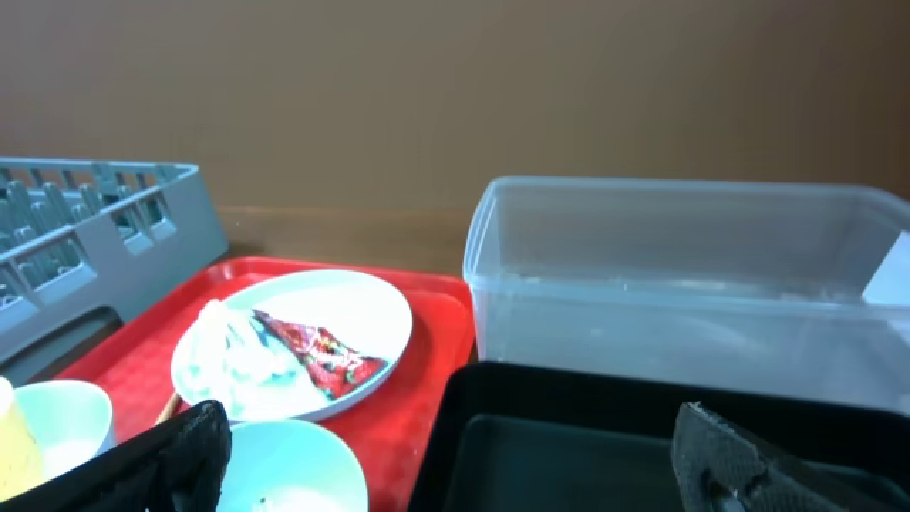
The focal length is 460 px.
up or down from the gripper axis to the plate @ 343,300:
Down.
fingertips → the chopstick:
32.2 centimeters.
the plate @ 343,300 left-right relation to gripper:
Left.
